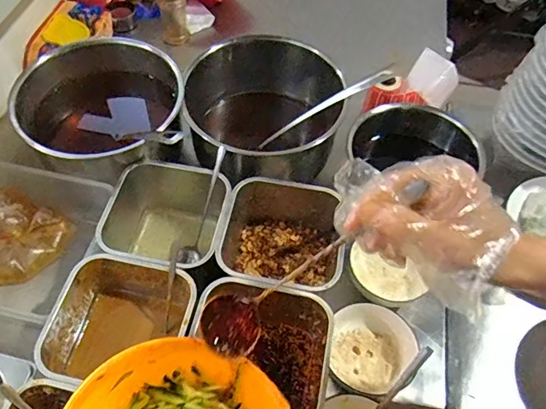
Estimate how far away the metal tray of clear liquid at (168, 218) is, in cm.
67.7
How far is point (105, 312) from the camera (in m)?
0.532
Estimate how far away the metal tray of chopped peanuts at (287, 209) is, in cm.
64.9
